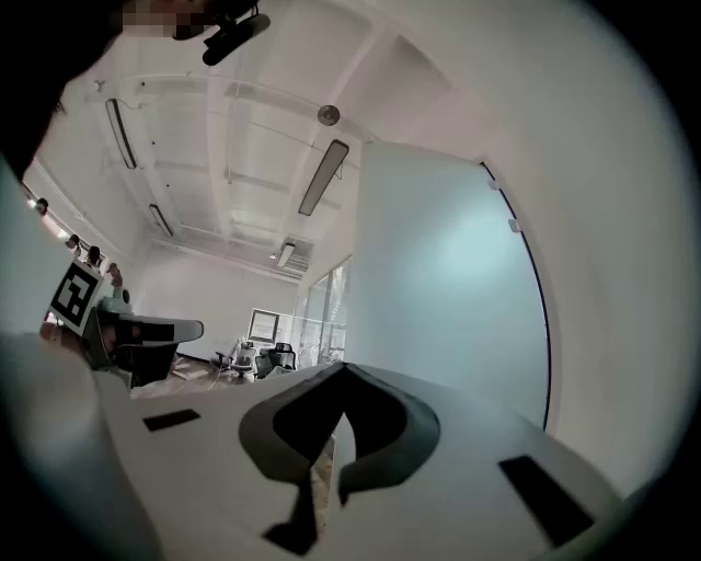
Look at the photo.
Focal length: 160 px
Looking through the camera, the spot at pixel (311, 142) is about 7 ft away.
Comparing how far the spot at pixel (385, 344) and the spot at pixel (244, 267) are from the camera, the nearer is the spot at pixel (385, 344).
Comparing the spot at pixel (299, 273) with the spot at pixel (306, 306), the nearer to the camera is the spot at pixel (306, 306).
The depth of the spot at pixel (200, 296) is 13 ft.
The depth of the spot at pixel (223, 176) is 8 ft.
